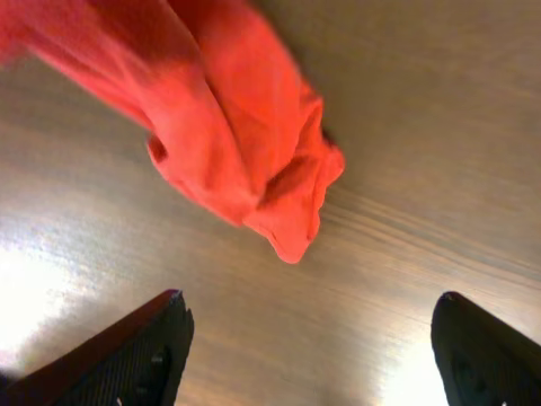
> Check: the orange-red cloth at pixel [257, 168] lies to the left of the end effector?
yes
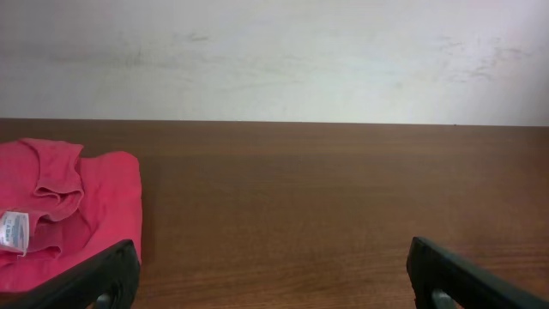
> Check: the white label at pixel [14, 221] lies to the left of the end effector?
yes
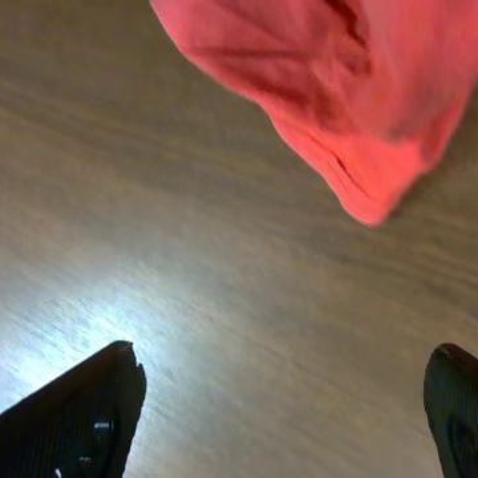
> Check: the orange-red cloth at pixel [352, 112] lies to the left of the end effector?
no
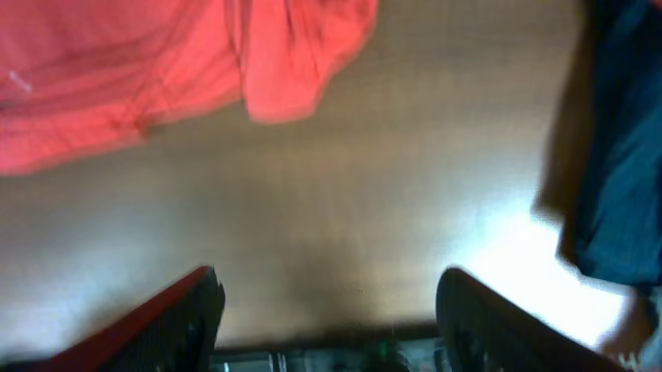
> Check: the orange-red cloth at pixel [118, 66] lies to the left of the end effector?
yes
